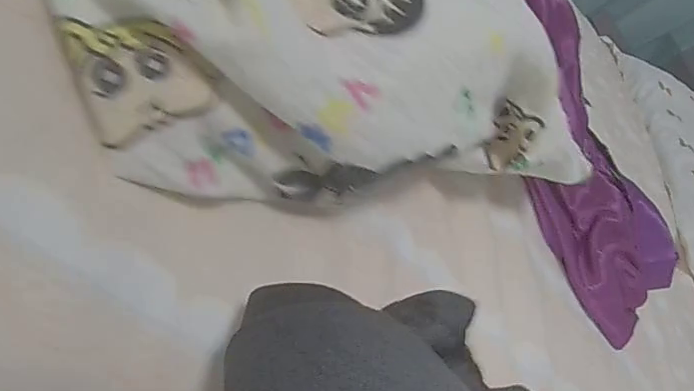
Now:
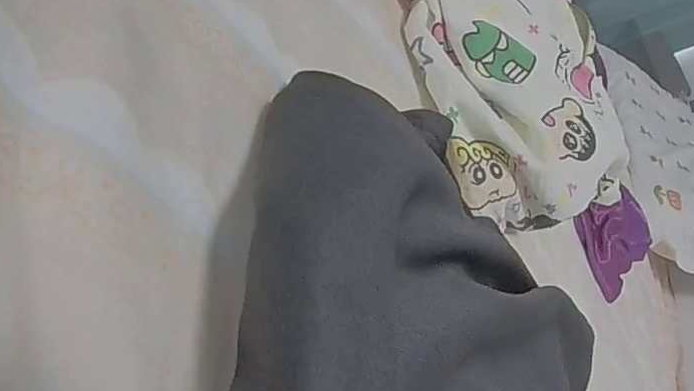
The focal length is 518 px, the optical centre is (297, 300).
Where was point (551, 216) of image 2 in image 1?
[346, 160]
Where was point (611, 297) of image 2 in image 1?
[619, 339]
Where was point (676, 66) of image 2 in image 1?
out of view
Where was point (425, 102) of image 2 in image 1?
out of view
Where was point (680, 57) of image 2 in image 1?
out of view
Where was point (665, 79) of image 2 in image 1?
out of view
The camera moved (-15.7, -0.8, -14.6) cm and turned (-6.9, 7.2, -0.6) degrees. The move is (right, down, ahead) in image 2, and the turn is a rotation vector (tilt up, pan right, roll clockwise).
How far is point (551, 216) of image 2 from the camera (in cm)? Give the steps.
Match in image 1: (346, 160)
Lens distortion: too large to triangulate
Depth ≈ 28.7 cm
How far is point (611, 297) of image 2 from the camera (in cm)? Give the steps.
Match in image 1: (619, 339)
Lens distortion: too large to triangulate
Depth ≈ 52.9 cm
